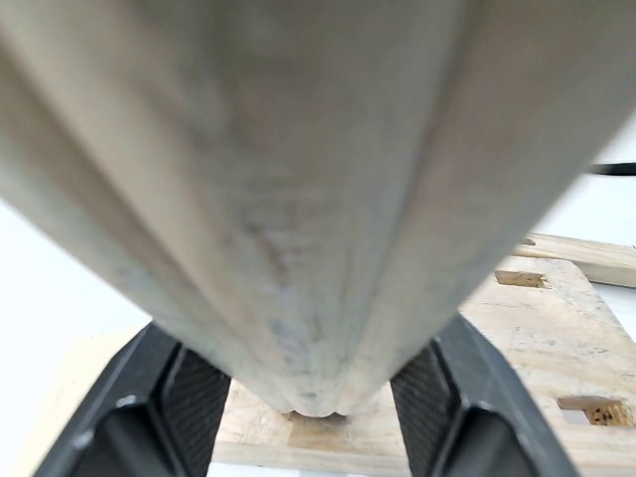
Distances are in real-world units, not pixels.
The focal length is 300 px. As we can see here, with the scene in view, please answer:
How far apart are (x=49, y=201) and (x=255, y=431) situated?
0.090 meters

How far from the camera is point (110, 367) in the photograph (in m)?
0.062

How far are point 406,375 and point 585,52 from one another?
0.063m

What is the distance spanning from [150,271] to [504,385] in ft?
0.218

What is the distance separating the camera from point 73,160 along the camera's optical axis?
0.034 metres

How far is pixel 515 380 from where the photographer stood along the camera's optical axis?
60mm

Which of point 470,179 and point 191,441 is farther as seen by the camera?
point 191,441

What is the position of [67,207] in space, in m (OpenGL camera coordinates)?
(-0.031, 0.006, -0.037)

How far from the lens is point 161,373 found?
6.0 cm

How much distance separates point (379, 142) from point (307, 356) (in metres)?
0.045

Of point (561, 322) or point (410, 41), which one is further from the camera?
point (561, 322)

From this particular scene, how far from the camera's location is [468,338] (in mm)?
66

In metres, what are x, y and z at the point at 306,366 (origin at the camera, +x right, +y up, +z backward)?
(-0.002, -0.024, -0.064)

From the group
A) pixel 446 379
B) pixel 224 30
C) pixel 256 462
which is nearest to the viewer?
pixel 224 30

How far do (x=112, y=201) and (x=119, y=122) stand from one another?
10 millimetres

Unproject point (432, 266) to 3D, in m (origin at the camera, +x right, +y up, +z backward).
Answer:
(0.018, -0.002, -0.046)

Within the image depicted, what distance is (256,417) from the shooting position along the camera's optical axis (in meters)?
0.101

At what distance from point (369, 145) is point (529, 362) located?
0.117 m

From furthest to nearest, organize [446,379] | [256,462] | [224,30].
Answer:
[256,462] → [446,379] → [224,30]

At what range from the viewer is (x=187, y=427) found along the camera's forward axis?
0.211ft

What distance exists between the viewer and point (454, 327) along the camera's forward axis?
0.067m

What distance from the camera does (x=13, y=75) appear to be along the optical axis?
3.1cm
